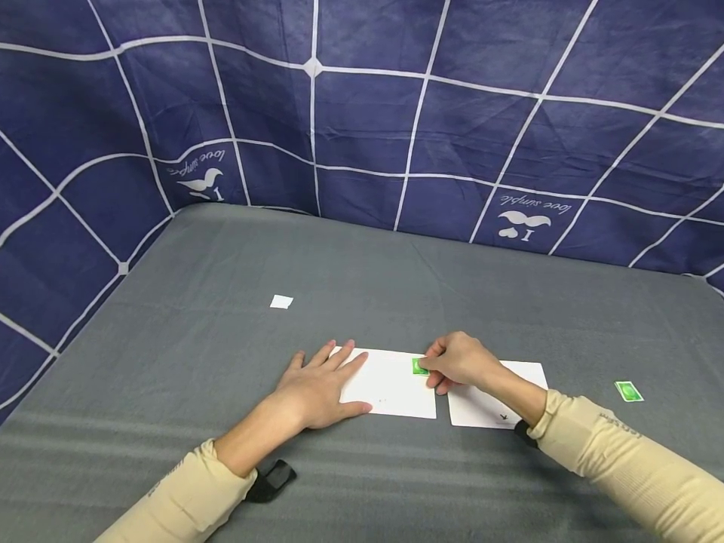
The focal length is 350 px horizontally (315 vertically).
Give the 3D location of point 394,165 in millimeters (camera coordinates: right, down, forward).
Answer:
(53, -189, 555)

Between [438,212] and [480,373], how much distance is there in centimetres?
36.4

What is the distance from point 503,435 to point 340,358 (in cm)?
22.5

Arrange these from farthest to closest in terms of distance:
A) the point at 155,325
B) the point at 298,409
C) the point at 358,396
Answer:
1. the point at 155,325
2. the point at 358,396
3. the point at 298,409

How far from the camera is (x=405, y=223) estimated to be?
65.3cm

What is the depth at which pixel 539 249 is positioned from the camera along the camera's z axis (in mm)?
660

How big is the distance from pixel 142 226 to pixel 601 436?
66.4 cm

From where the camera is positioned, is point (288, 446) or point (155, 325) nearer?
point (288, 446)

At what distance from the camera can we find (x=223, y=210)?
25.64 inches

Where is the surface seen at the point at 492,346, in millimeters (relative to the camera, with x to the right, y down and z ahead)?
(191, 122, 505)

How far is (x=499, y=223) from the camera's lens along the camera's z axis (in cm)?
63.3

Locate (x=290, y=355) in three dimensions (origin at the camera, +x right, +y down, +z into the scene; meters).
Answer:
(-0.096, 0.125, 0.465)

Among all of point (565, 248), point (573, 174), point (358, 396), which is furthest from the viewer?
point (565, 248)

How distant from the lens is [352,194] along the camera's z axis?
0.605 metres

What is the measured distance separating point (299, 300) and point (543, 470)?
38.9cm

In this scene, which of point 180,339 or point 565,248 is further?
point 565,248

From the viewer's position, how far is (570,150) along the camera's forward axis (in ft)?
1.648

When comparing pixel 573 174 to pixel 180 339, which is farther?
pixel 573 174

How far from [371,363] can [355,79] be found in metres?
0.420

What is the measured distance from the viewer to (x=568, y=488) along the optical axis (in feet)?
1.256

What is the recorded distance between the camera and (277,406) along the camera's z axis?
1.077 feet

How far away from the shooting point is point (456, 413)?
0.430 meters

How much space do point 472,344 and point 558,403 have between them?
112mm
